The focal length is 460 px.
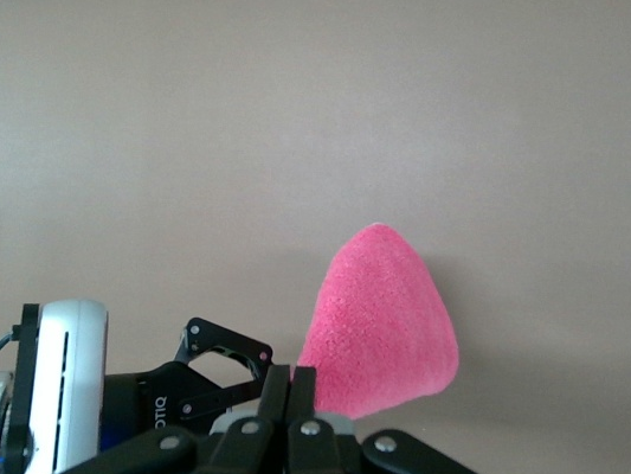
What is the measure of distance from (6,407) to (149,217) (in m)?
0.351

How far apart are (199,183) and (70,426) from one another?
0.364 m

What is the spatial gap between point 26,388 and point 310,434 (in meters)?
0.227

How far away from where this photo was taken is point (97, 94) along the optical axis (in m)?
0.620

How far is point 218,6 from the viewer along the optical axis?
56.6cm

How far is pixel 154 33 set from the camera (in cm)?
59.3

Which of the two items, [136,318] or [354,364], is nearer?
[354,364]

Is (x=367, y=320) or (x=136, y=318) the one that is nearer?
(x=367, y=320)

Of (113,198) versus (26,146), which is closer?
(113,198)

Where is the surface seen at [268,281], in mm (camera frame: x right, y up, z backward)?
(-56, -53, -553)

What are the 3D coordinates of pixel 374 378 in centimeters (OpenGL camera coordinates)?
(3.5, -8.4, -27.2)

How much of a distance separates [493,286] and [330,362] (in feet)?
0.950

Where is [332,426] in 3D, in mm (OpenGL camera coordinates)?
(5, -51, -124)

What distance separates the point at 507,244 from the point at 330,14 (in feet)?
1.073

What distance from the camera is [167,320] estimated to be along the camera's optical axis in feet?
1.941

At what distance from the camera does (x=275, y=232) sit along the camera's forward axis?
549mm

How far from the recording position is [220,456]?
0.106 m

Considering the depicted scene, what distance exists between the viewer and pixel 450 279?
0.492 meters

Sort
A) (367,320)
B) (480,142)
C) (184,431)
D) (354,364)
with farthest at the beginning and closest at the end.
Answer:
(480,142) → (367,320) → (354,364) → (184,431)

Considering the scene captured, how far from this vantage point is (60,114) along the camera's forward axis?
63.8 cm

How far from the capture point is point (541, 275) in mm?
467

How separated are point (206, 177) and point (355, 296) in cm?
34.4

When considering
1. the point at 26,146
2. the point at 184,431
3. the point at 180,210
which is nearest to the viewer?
the point at 184,431
